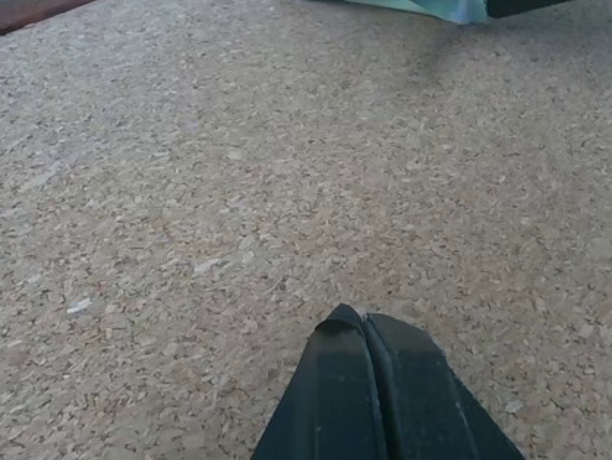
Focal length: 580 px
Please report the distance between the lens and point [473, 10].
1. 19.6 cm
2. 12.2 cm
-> 1
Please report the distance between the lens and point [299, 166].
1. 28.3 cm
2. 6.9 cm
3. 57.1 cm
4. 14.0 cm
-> 4
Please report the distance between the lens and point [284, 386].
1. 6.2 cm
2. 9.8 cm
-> 2
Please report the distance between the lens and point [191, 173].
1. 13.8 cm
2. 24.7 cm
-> 1
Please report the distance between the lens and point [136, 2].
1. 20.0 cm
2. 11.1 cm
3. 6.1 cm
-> 1
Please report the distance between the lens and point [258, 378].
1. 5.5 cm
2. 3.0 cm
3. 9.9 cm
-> 3
